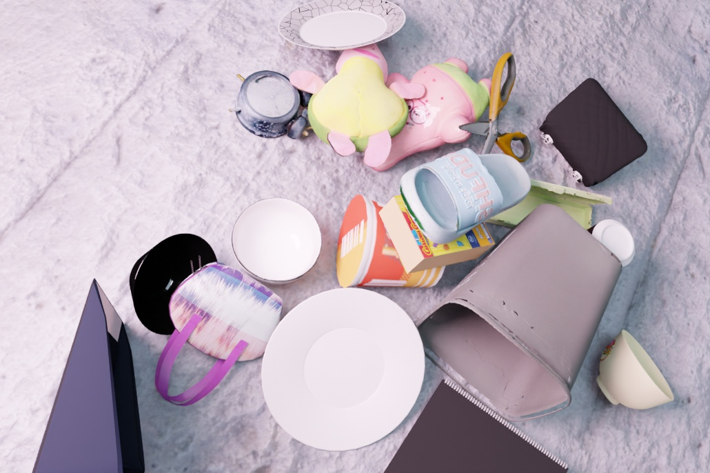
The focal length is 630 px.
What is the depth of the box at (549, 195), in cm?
98.5
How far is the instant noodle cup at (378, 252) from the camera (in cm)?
86.0
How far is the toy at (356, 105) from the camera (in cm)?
90.3
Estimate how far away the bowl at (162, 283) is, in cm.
76.9
